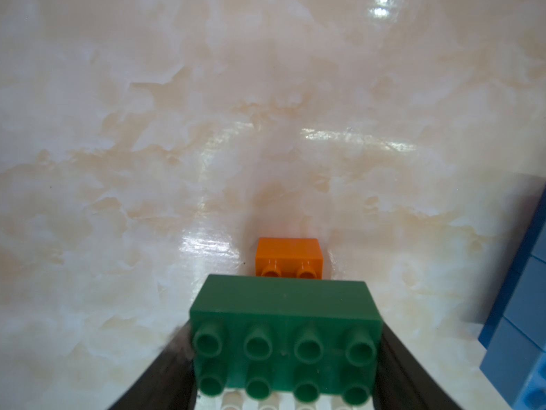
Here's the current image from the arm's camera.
Teleop check: in the wrist view, should I jog up or down to line up with the green brick seen at (284, 318), and how far?
A) up: 2.8 cm
B) down: 2.8 cm
-> A) up: 2.8 cm
Lining up with the orange brick seen at (288, 254) — what's the left/right and up/down move for the gripper?
-> right: 0.3 cm, then up: 1.6 cm
What's the along-axis gap between the gripper tips and the orange brick seen at (288, 254)?
A) 5.5 cm
B) 8.5 cm
C) 3.6 cm
D) 2.4 cm
-> D) 2.4 cm
Quick one: lateral offset from the jaws to the green brick seen at (284, 318)?
-> right: 0.1 cm
